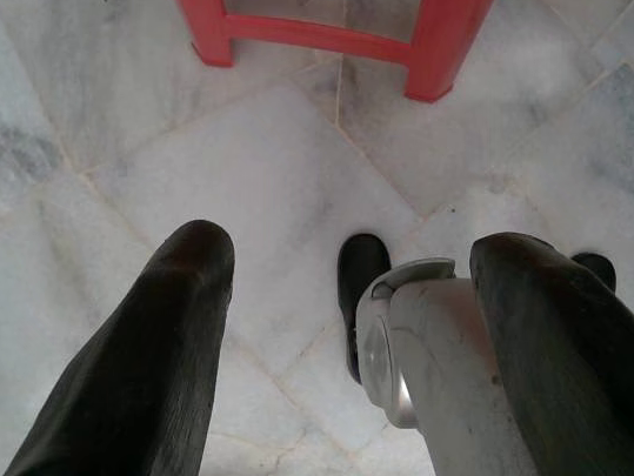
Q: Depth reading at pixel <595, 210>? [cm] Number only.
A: 61.5
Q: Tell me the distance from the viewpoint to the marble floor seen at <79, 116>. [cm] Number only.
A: 62.3
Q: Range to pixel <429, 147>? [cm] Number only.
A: 61.6
